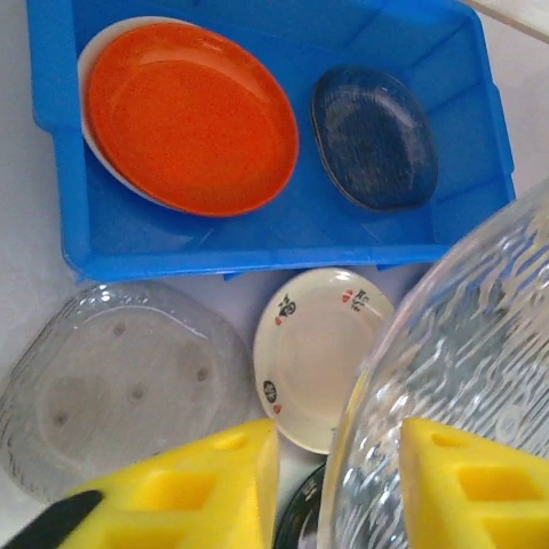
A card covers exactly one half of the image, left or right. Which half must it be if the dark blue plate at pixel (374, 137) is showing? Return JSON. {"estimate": "left"}
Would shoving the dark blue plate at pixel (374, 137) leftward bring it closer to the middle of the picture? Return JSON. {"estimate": "yes"}
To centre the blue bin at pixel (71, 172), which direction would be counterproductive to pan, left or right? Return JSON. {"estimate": "right"}
